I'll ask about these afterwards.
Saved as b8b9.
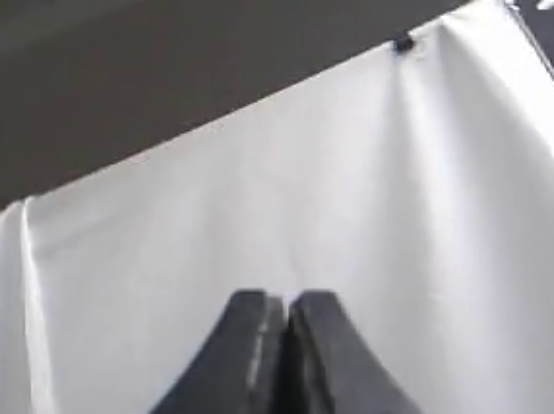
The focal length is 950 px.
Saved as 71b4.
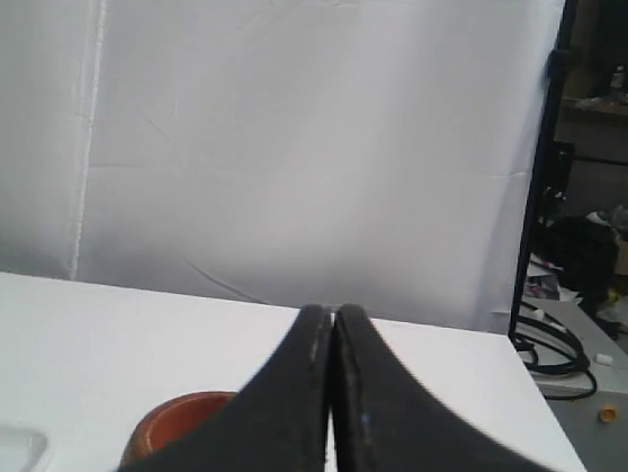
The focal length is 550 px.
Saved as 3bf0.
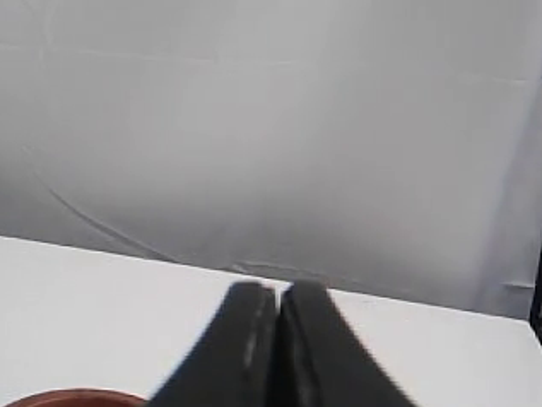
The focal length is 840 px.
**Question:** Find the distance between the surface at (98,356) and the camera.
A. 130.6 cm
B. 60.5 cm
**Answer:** B

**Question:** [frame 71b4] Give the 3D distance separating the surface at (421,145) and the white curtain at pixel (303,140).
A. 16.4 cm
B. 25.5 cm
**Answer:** A

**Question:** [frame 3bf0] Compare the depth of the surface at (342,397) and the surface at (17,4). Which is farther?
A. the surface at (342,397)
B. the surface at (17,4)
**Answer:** B

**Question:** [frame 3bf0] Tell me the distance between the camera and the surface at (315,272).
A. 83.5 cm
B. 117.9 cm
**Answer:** A

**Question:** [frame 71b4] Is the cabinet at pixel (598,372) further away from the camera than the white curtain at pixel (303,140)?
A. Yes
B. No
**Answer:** A

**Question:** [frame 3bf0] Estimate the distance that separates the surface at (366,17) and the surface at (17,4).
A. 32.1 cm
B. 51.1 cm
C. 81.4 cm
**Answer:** A

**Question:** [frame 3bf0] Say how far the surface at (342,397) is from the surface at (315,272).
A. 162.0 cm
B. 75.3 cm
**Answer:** B

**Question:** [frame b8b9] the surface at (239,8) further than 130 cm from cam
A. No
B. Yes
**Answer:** B

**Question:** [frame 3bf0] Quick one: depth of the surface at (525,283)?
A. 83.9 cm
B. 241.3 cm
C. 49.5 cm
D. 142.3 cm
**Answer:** A

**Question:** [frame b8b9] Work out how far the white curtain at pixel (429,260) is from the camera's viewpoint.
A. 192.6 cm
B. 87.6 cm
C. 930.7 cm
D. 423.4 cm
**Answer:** B

